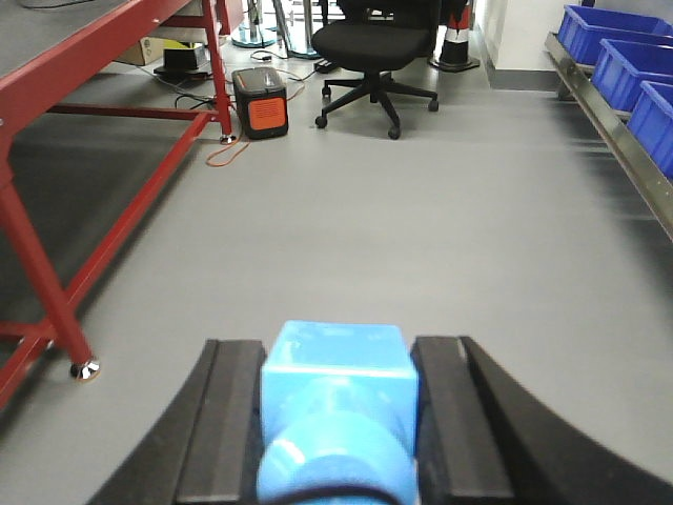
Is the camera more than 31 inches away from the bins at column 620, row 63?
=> yep
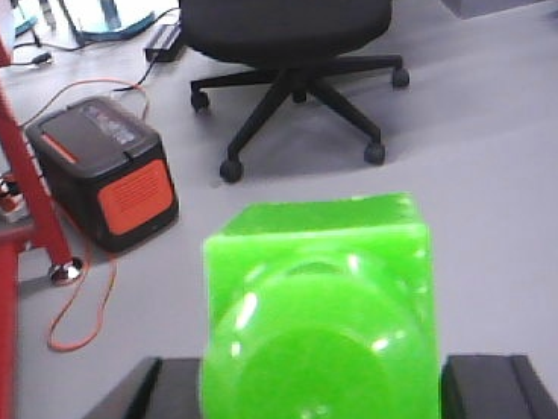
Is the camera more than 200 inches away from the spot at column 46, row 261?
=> nope
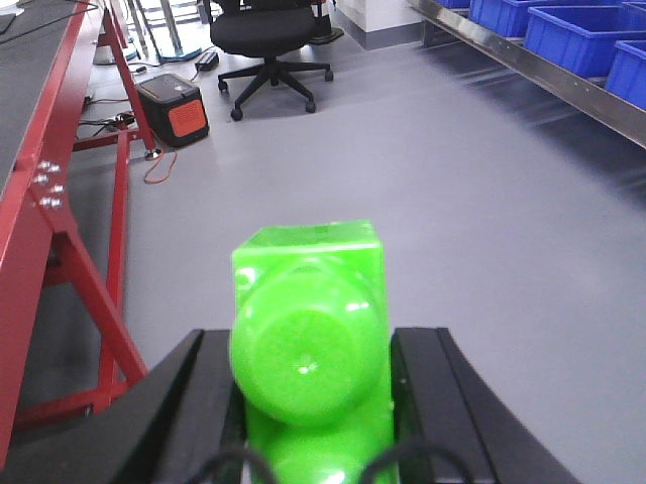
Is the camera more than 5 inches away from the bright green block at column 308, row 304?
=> nope
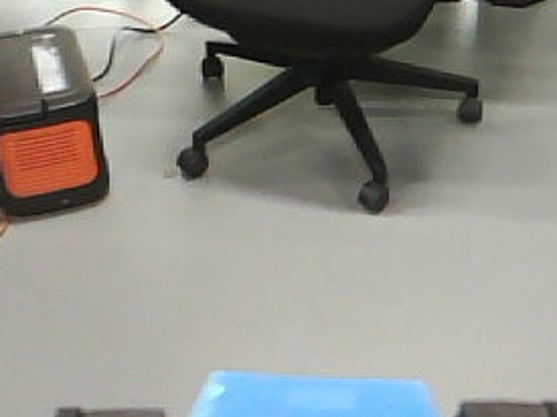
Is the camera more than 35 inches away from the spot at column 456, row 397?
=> yep
